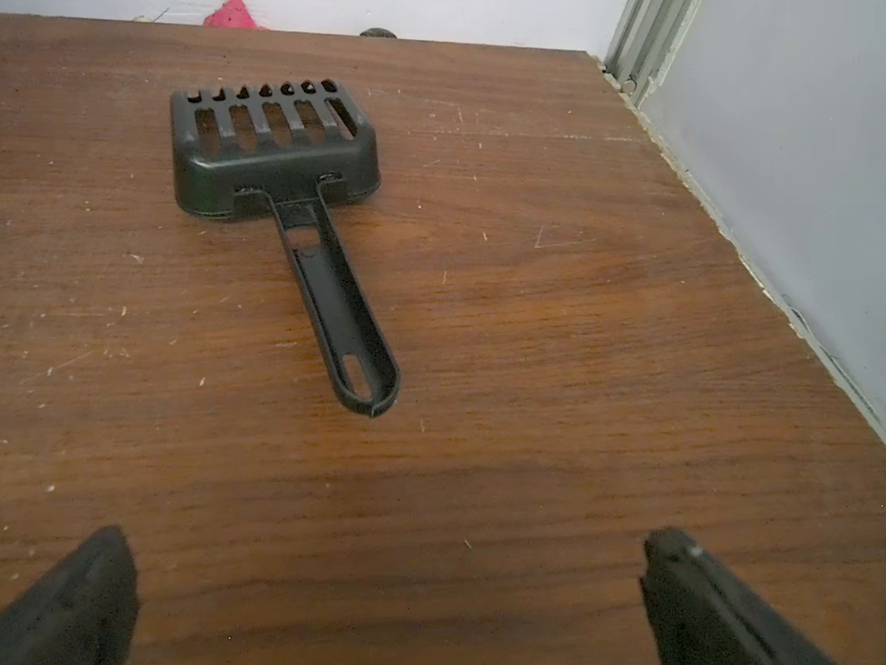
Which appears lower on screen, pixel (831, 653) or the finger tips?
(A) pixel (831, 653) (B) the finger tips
A
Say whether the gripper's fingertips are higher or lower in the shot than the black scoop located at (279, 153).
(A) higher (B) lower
B
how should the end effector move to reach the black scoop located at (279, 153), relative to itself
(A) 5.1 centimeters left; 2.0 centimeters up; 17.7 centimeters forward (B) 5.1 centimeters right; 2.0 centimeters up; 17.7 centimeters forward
A
